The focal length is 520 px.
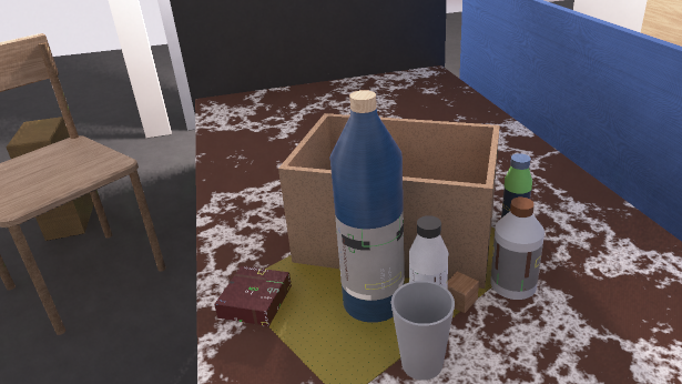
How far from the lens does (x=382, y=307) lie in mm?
709

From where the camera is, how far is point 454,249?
2.418ft

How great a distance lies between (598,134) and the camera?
106.7 centimetres

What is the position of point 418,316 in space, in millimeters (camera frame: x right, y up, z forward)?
(97, -154, 654)

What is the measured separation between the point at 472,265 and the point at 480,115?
63.1cm

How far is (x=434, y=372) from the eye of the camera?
0.630 meters

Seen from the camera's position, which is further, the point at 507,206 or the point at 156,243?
the point at 156,243

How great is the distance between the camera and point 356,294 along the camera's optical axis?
2.308 ft

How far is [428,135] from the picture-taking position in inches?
34.14

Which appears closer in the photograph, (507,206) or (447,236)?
(447,236)

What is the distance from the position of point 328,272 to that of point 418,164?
0.244 metres

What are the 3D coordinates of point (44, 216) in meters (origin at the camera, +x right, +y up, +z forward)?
(-1.200, -0.098, 2.248)

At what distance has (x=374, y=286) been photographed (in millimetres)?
688

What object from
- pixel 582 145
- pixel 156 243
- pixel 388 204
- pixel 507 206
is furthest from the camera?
pixel 156 243

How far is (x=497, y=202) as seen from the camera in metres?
0.946

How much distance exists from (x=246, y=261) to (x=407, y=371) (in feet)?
1.101

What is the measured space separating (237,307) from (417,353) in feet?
0.852
